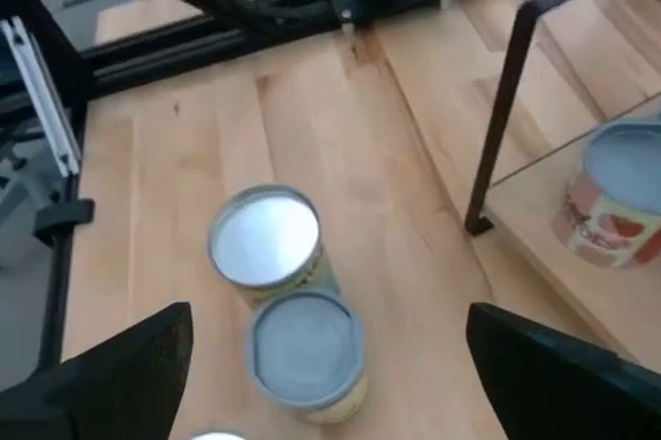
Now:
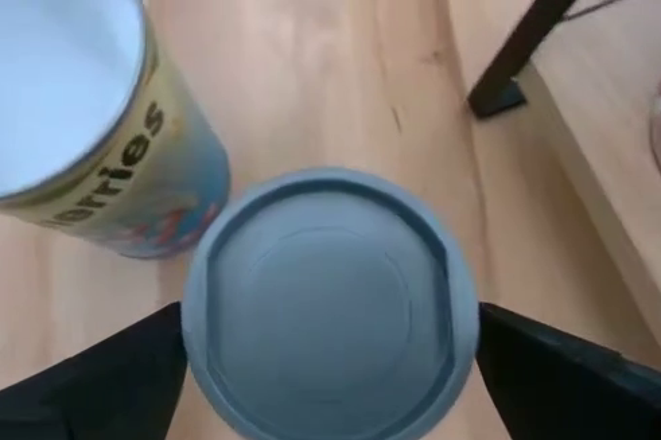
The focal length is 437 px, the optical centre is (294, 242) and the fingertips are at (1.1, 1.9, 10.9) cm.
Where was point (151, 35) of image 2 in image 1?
[318, 227]
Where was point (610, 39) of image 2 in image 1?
[521, 191]
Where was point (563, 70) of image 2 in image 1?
[504, 209]
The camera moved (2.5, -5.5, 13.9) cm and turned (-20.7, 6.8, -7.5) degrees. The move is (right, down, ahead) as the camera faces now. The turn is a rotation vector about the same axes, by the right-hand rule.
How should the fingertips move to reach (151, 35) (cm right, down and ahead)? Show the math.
Match in image 1: (318, 227)
Lens distortion: small
With the camera's turn undone = (318, 227) rotated by (20.7, -6.8, 7.5) degrees = (278, 60)
Disparity in x = 278 − 151 = 127 px
Pixels from centre = 278 − 294 = -16 px
Depth = (focal length × move right − pixels from centre × move ahead) / disparity = (437 × 2.5 − (-16) × 13.9) / 127 = (1092.5 − (-222.4)) / 127 = 1314.9 / 127 = 10.4 cm
Right of the camera = (x − centre x) × depth / focal length = (151 − 294) × 10.4 / 437 = -3.4 cm
Down from the camera = (y − centre y) × depth / focal length = (35 − 242) × 10.4 / 437 = -4.9 cm
Offset = (right, down, depth) − fingertips = (-3.4, -4.9, 10.4) − (1.1, 1.9, 10.9) = (-4.5, -6.8, -0.5) cm
Between the fingers? no
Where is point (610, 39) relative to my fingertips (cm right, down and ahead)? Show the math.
Match in image 1: (521, 191)
Lens distortion: small
With the camera's turn undone = (521, 191) rotated by (20.7, -6.8, 7.5) degrees = (493, 54)
Disparity in x = 493 − 610 = -117 px
Pixels from centre = 493 − 294 = 199 px
Depth = (focal length × move right − pixels from centre × move ahead) / disparity = (437 × 2.5 − 199 × 13.9) / (-117) = (1092.5 − 2766.1) / (-117) = -1673.6 / (-117) = 14.3 cm
Right of the camera ≈ 10.5 cm
Down from the camera ≈ -6.8 cm
Offset = (right, down, depth) − fingertips = (10.5, -6.8, 14.3) − (1.1, 1.9, 10.9) = (9.4, -8.7, 3.4) cm
Between the fingers? no
